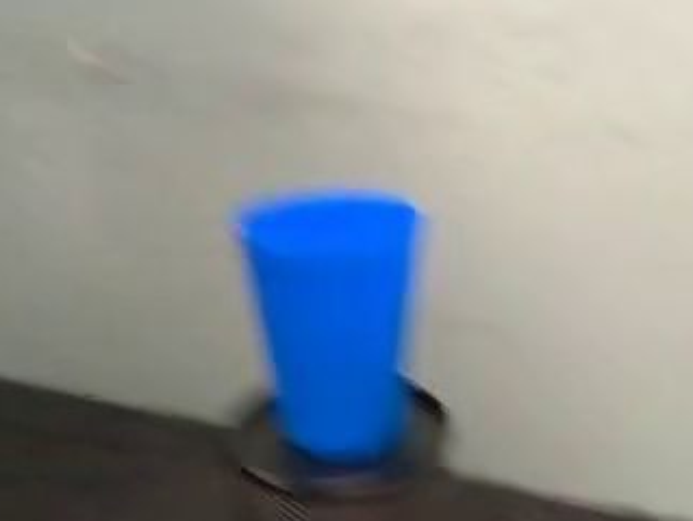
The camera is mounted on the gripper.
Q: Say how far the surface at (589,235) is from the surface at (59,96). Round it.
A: Roughly 0.53 metres
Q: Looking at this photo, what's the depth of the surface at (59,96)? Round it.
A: Roughly 0.88 metres
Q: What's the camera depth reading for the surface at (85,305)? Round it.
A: Roughly 0.95 metres
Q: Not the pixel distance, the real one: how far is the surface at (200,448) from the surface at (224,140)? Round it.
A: Roughly 0.38 metres
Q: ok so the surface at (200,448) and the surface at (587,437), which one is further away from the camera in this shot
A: The surface at (587,437)
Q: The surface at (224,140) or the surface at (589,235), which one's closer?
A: The surface at (589,235)
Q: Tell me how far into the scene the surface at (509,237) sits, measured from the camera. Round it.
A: Roughly 0.72 metres
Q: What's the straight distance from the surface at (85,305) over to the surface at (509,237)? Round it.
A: Roughly 0.49 metres
